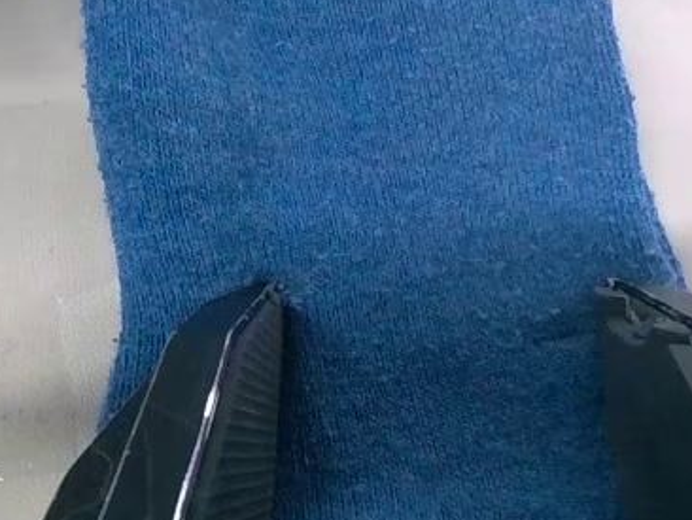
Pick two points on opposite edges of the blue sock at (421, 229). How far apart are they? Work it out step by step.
Real span ≈ 7.4 cm
Opposite edges: (117, 248), (655, 215)
Span in the image = √((655 - 117)² + (248 - 215)²) = 539 px
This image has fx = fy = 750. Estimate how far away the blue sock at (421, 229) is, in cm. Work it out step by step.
Depth = focal length · real span / span in the image = 750 · 7.4 / 539 = 10.3 cm
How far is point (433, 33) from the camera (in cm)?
11.1
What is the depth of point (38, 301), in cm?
10.3
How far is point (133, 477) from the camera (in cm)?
6.4
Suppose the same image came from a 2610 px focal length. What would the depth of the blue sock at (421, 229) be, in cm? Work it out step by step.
Depth = focal length · real span / span in the image = 2610 · 7.4 / 539 = 35.8 cm
